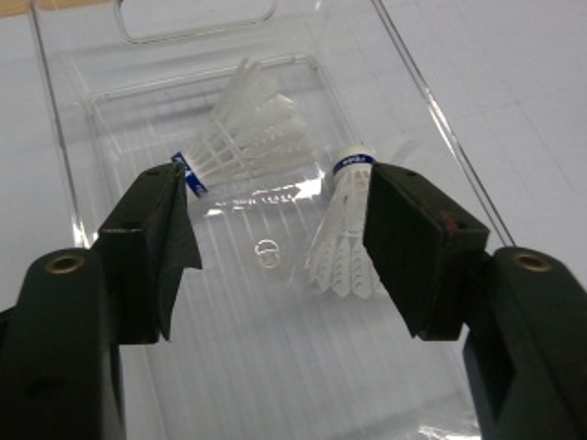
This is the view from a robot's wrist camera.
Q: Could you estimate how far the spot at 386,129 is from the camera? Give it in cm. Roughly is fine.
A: The depth is 26 cm.
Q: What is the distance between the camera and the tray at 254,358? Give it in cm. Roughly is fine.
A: The camera is 20 cm from the tray at 254,358.
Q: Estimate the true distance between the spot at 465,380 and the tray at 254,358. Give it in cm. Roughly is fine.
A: About 11 cm.
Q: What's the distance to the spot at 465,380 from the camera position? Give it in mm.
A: About 214 mm from the camera.
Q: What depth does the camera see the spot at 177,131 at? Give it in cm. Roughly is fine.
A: Maybe 24 cm.
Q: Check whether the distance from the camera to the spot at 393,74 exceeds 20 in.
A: No
